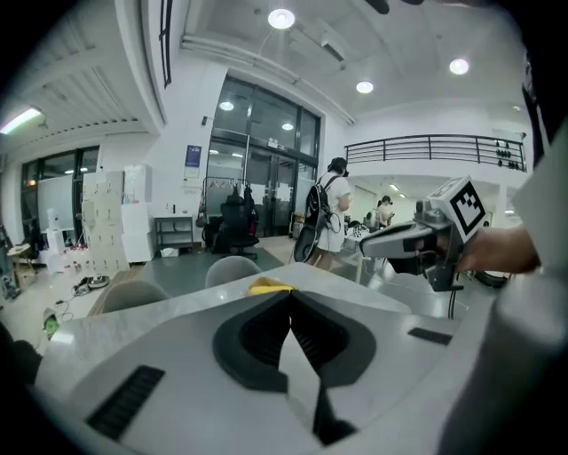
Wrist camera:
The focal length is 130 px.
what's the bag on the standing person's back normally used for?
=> it's used for carrying your things around hands-free.
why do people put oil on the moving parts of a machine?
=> oil cuts down friction so the parts move smoothly and wear out more slowly.
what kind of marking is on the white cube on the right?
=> a black and white square marker pattern
Which one is closer up, the spot at pixel [177, 253] or the spot at pixel [313, 123]?
=> the spot at pixel [177, 253]
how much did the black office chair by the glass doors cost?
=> i can't tell the chair's price from a photo.
Depth reading at the spot at pixel [242, 254], in m?
=> 2.33 metres
Work out how far the point at pixel [268, 286] is from the camera's viewpoint. Answer in m.
=> 0.46 metres
